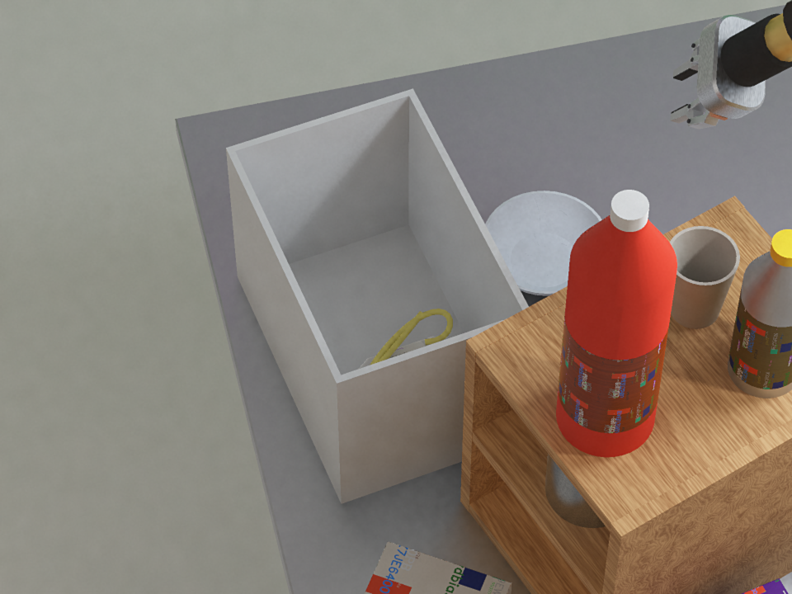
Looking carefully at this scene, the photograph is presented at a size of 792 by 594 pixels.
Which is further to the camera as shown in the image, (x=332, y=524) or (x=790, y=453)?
(x=332, y=524)

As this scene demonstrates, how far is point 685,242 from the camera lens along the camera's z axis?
2.350 m

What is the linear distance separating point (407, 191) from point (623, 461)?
1.812 ft

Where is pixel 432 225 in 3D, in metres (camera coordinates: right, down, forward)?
(0.038, -0.074, 2.700)

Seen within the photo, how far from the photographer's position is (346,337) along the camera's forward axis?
271.6cm

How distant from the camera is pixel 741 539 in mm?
2420

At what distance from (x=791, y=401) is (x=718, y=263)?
0.141m

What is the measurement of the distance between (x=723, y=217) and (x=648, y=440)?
259mm

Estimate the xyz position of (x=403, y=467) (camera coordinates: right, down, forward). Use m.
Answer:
(0.007, 0.169, 2.596)

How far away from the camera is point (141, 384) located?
11.327 ft

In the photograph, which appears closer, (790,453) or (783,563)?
(790,453)

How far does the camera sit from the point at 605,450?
2292 millimetres

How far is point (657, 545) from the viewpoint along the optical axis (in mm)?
2316

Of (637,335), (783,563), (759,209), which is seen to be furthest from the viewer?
(759,209)

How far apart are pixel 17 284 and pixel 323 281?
0.902 metres

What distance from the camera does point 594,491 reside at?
2.281m

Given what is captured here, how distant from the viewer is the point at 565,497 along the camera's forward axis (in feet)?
7.835
